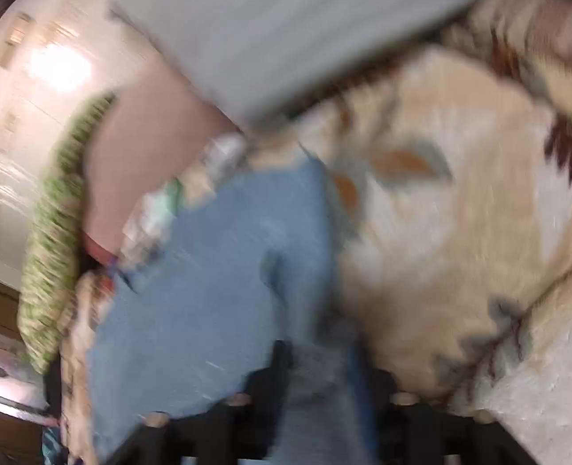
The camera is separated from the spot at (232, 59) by 7.8 inches.
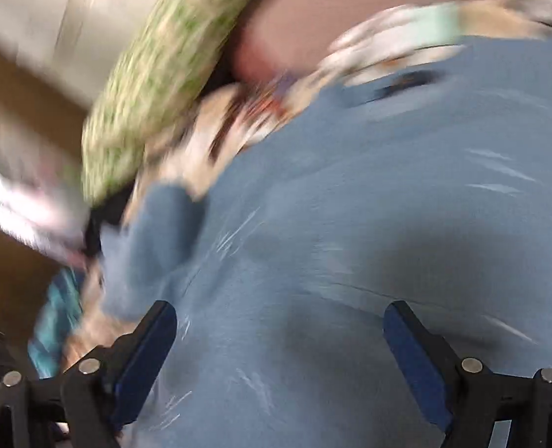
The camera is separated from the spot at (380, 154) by 8.0 inches.
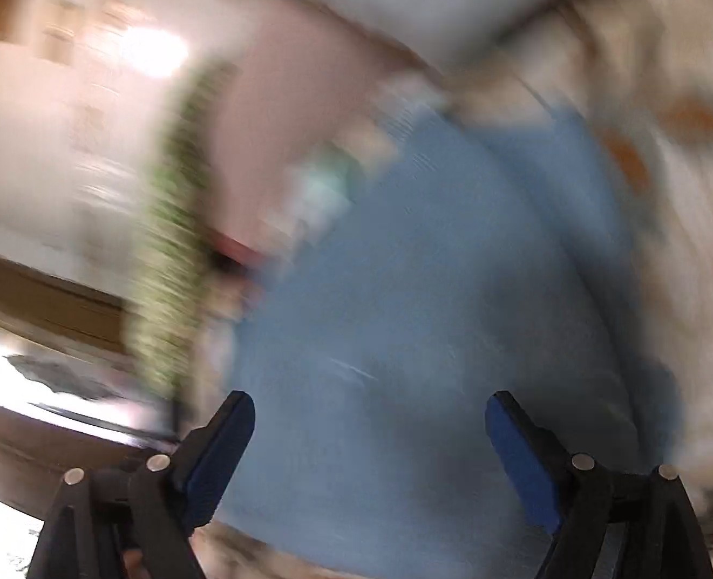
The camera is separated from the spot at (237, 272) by 23.0 inches.
